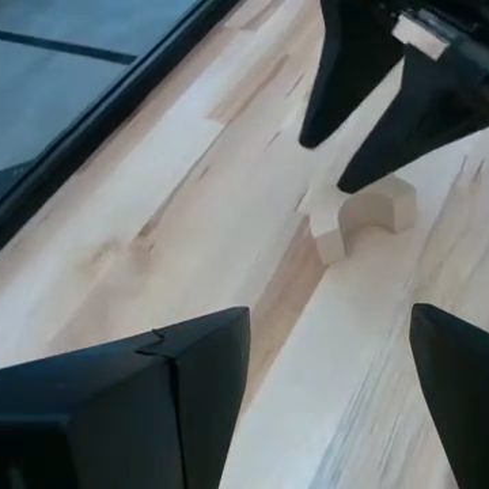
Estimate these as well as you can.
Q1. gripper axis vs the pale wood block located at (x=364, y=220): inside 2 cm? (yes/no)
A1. No.

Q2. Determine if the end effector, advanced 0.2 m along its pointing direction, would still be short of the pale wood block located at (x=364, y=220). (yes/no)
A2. No.

